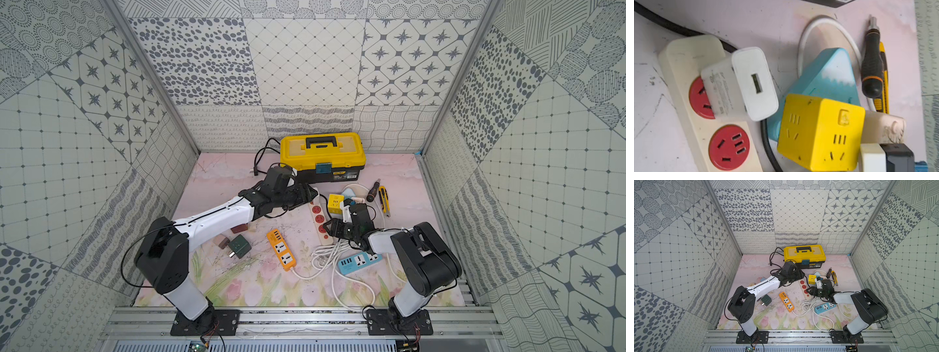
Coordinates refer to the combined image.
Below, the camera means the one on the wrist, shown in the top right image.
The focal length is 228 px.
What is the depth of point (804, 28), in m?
0.312
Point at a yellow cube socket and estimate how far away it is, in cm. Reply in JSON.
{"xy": [820, 133], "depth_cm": 19.3}
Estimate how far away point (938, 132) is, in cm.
60.8
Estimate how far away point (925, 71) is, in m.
0.634
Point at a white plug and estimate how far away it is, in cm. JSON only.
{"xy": [743, 83], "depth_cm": 15.0}
